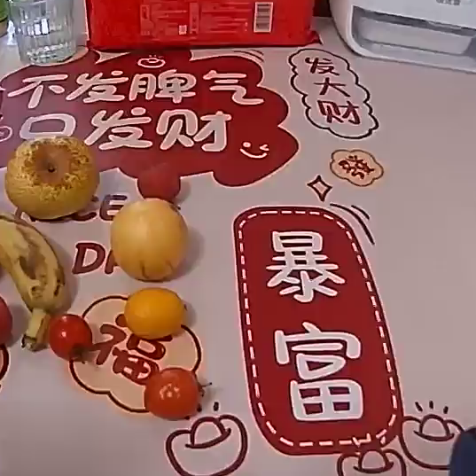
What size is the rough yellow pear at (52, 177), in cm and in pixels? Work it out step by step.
Real size ≈ 6.1 cm
Edge pixels: (52, 137), (52, 219)
Apparent size = 219 - 137 = 82 px
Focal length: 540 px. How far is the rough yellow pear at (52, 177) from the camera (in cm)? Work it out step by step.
Distance = focal length * real size / apparent size = 540 * 6.1 / 82 = 40.2 cm
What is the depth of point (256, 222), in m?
0.411
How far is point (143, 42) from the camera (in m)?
0.620
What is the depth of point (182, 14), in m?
0.598
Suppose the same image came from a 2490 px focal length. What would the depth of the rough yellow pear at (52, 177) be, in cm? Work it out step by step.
Distance = focal length * real size / apparent size = 2490 * 6.1 / 82 = 185.2 cm
